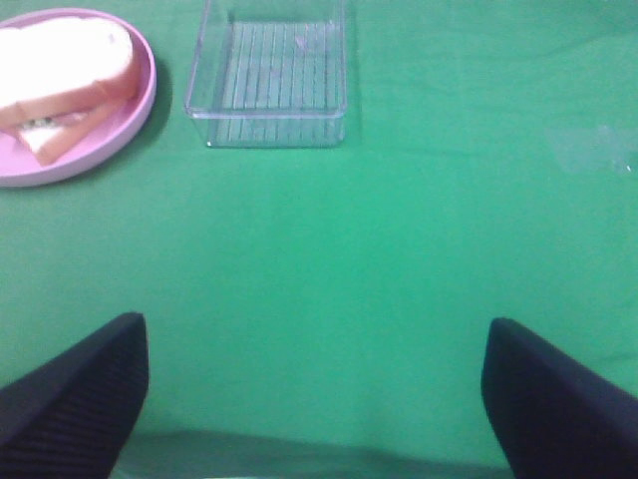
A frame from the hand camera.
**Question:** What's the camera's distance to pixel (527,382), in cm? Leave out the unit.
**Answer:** 10.1

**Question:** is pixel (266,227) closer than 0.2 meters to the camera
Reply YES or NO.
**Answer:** NO

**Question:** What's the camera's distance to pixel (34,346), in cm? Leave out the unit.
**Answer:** 34.4

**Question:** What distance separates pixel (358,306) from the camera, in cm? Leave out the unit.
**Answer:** 35.6

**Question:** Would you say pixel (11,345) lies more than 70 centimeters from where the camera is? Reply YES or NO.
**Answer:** NO

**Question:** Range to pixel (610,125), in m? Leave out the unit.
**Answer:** 0.443

